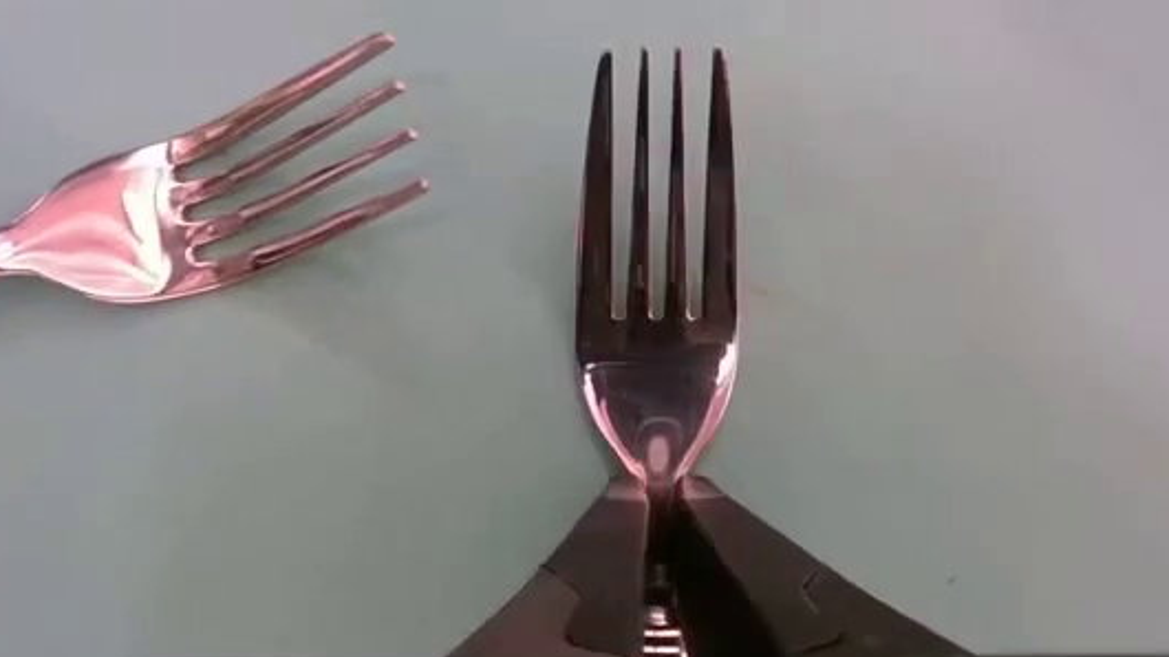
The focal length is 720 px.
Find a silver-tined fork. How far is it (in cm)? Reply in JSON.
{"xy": [111, 239], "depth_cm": 10.7}
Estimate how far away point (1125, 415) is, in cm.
10.7
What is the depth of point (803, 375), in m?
0.11
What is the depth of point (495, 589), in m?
0.11
